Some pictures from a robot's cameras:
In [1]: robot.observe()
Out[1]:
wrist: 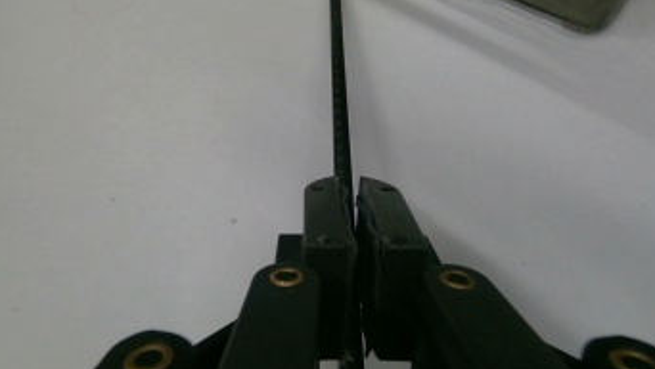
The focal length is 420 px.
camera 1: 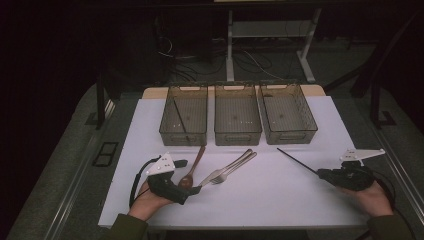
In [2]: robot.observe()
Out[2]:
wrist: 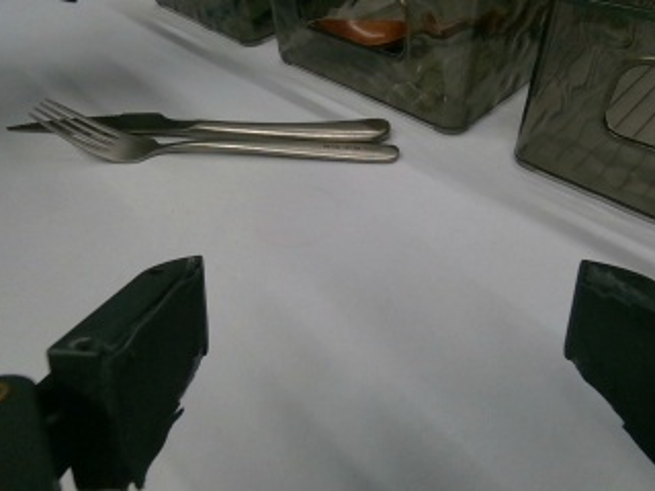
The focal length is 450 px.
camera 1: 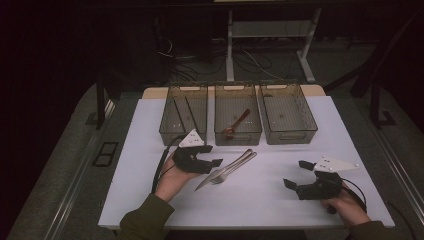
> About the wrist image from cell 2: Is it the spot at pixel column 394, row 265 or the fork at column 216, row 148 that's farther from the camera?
the fork at column 216, row 148
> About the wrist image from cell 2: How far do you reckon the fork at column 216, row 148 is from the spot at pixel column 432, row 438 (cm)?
17.9 centimetres
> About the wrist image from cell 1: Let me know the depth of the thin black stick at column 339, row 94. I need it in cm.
15.5 centimetres
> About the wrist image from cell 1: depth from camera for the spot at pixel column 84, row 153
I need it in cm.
15.6 centimetres
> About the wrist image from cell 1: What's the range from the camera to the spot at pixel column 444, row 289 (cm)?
6.6 centimetres
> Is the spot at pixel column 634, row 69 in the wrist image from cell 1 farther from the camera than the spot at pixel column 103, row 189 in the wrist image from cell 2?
no
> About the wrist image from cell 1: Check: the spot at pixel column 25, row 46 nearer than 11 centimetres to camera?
no
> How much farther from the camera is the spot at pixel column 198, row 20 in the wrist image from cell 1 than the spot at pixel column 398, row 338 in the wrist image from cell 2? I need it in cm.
3.0 centimetres
